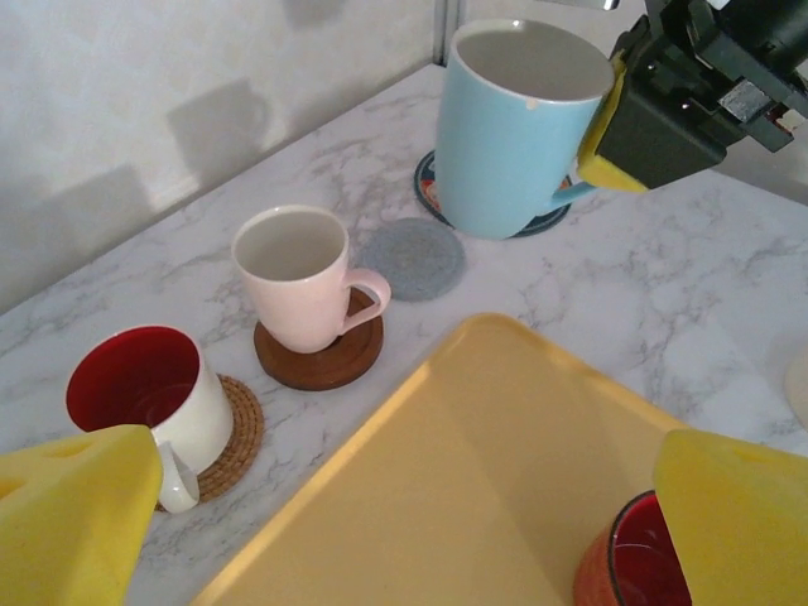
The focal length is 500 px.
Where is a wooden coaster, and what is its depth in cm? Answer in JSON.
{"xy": [335, 364], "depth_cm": 40.1}
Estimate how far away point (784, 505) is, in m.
0.065
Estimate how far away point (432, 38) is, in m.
0.767
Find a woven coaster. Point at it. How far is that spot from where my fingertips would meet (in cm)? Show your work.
Where the fingertips would meet: at (407, 455), depth ≈ 9.5 cm
Woven coaster: at (240, 436), depth ≈ 36.5 cm
Forward = object depth − fingertip depth = 36.5 − 9.5 = 27.0 cm
Right of the fingertips ≈ -12.1 cm
Down from the fingertips ≈ 7.1 cm
Total distance = √(forward² + right² + down²) = √(27.0² + (-12.1)² + 7.1²) = 30.4 cm
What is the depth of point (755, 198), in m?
0.559
